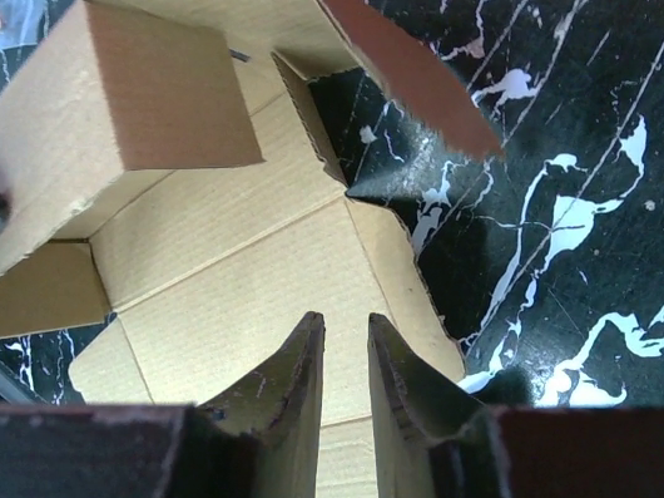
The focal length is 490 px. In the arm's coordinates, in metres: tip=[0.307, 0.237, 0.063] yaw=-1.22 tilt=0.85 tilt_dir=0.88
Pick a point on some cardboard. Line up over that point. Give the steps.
Cardboard: at (118, 111)
Spot straight below the gripper: (411, 296)
Gap right in the picture ≈ -0.035 m
Gap up in the picture ≈ 0.061 m
Picture right, in the arm's axes = (cos(yaw), sin(yaw)) = (cos(-1.22), sin(-1.22)) = (0.344, -0.939)
Picture up, in the arm's axes = (-sin(yaw), cos(yaw)) = (0.939, 0.344)
Move = gap right × picture right + gap up × picture up = -0.035 × (0.344, -0.939) + 0.061 × (0.939, 0.344) = (0.045, 0.054) m
New position = tip + move = (0.307, 0.237) + (0.045, 0.054) = (0.352, 0.291) m
Distance to move = √(0.045² + 0.054²) = 0.070 m
Lined up before the move (within 0.02 m)? 0.070 ≥ 0.02, so no
